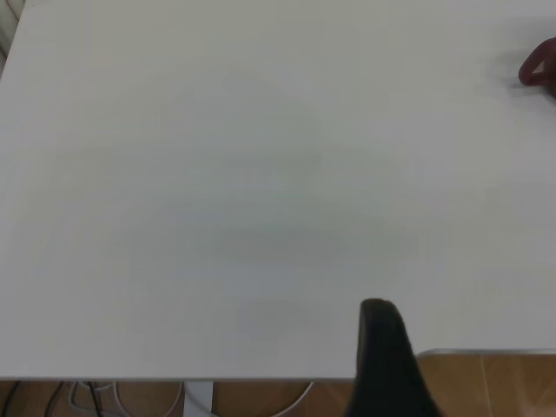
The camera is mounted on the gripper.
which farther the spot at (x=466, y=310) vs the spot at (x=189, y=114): the spot at (x=189, y=114)
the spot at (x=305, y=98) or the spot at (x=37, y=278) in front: the spot at (x=37, y=278)
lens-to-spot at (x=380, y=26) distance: 62cm
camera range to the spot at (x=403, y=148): 55cm
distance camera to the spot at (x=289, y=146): 55cm
